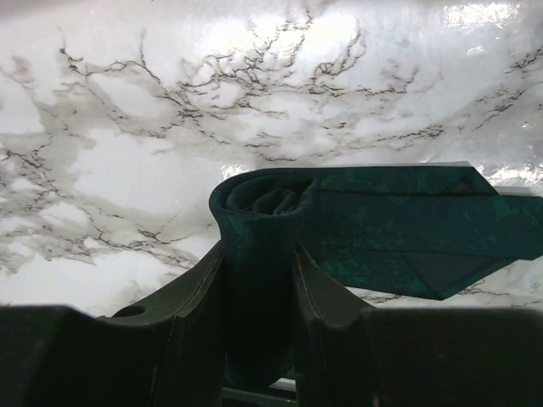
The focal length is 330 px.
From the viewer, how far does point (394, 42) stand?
154mm

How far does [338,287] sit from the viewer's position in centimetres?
9.2

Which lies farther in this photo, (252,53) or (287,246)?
(252,53)

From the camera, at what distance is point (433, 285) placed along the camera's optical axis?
0.190 metres

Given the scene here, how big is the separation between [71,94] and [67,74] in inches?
0.46

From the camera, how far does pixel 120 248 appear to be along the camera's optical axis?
243 millimetres

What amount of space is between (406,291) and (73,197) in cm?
23.3

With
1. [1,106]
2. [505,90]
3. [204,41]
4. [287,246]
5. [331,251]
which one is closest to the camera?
[287,246]

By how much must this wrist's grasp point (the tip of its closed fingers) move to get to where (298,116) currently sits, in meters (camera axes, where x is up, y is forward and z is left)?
(0.067, 0.028, -0.019)

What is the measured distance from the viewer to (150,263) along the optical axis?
9.53 inches

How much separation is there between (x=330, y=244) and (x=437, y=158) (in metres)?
0.073

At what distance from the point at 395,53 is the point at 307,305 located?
0.132m

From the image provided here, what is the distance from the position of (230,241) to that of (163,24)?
5.09 inches

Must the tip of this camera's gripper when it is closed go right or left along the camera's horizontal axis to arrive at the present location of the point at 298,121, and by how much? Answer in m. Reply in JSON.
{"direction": "right", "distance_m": 0.019}

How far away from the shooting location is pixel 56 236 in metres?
0.255

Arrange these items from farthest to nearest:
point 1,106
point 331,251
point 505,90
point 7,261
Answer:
point 7,261, point 1,106, point 331,251, point 505,90

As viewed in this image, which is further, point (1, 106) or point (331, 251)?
point (1, 106)

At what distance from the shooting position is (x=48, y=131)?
8.63 inches

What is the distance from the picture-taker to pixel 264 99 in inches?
7.00

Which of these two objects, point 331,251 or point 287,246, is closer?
point 287,246

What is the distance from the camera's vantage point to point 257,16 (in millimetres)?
163

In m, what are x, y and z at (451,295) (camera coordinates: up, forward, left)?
(-0.051, 0.190, -0.103)

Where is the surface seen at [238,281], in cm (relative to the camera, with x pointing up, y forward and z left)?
(-2.7, 12.4, 1.3)

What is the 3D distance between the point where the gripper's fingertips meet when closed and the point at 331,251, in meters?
0.062

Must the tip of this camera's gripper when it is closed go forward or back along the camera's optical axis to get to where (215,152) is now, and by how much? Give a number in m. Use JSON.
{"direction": "forward", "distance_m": 0.047}

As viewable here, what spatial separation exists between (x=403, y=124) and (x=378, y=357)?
156 millimetres

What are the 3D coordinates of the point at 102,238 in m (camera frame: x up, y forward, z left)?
(-0.023, 0.244, 0.127)
